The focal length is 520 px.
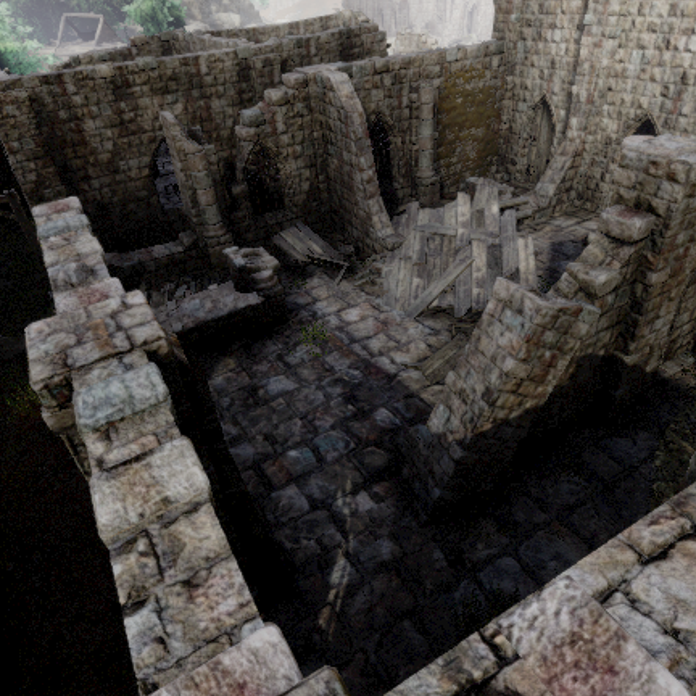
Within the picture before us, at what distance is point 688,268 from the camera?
34.2 feet

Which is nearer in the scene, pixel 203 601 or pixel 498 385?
pixel 203 601

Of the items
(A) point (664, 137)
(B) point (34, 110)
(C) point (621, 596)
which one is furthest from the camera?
(B) point (34, 110)

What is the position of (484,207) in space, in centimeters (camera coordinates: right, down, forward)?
(492, -505, 1872)

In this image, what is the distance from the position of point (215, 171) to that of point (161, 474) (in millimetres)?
17166

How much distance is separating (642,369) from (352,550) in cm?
765

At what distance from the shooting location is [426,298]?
16.7 metres

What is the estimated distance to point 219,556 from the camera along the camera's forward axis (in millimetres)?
3288

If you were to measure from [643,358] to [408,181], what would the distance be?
49.8 feet

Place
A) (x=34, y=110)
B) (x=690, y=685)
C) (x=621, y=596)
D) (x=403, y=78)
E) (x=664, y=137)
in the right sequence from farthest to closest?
(x=403, y=78) > (x=34, y=110) > (x=664, y=137) > (x=621, y=596) > (x=690, y=685)

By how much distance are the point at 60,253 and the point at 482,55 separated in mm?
21315

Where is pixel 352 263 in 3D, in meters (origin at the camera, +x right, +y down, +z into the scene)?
(0.17, -3.18, 19.71)

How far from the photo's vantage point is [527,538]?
32.1 feet

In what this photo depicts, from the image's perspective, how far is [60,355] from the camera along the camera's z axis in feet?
17.3

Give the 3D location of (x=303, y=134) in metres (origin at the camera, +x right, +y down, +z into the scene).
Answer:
(-1.70, -8.23, 20.27)

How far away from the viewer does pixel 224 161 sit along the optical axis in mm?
23053

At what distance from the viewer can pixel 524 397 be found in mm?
9420

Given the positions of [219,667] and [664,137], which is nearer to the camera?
[219,667]

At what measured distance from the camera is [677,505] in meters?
3.36

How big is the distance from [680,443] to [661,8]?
15.1m

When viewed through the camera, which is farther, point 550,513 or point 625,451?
point 625,451

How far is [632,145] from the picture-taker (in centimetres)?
954

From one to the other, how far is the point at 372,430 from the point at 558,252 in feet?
37.8
